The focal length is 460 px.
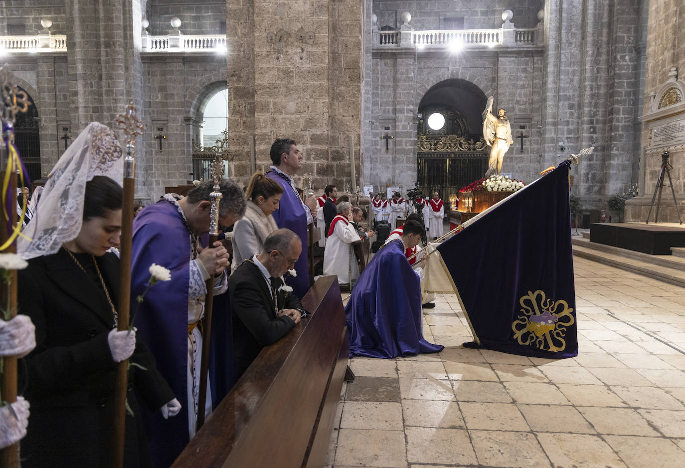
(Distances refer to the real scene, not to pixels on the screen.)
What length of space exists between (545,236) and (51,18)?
23.4 metres

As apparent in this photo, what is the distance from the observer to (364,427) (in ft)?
10.3

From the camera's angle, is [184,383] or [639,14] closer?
[184,383]

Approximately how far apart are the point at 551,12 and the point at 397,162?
7.55 meters

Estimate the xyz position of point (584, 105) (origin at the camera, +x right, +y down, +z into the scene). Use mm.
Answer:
(8598, -4569, 16531)

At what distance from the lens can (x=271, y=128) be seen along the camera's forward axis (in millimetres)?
7750

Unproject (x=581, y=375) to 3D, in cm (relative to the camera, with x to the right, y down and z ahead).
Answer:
(207, 123, 403)

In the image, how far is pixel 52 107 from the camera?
18.4 metres

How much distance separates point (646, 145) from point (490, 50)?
7.76 m

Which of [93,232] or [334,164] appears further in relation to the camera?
[334,164]

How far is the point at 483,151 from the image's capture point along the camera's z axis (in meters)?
19.8

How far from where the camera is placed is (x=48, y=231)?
1188mm

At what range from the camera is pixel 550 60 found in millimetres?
16766

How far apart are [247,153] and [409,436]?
6011 millimetres

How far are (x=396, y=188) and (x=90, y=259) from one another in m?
17.0

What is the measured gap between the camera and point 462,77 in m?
18.1

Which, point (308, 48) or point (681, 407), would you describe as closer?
point (681, 407)

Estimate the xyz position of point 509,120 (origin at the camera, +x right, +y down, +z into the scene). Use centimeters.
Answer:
(637, -430, 1769)

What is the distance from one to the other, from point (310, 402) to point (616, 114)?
17.6m

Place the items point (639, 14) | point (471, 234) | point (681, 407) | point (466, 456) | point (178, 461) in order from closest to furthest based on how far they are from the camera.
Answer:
point (178, 461) → point (466, 456) → point (681, 407) → point (471, 234) → point (639, 14)

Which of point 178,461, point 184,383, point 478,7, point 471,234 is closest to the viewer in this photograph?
point 178,461

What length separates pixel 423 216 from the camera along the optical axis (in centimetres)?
1505

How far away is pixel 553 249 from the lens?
4383 millimetres
